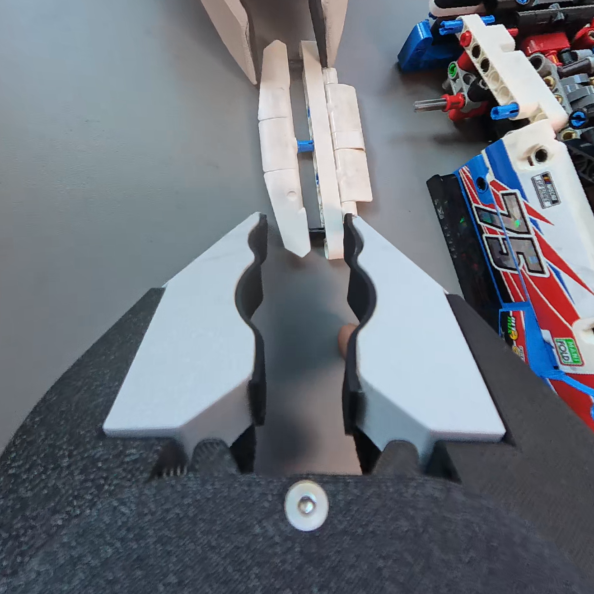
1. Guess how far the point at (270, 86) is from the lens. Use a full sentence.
From where the picture was taken, the point at (270, 86) is about 15.2 centimeters away.
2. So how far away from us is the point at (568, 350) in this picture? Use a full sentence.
From where the picture was taken, the point at (568, 350) is about 13.1 centimeters away.
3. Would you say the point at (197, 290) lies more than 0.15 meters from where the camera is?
Nope.
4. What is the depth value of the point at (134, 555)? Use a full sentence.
In camera coordinates, the point at (134, 555) has a depth of 5.0 centimeters.
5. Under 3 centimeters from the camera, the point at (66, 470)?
Nope.
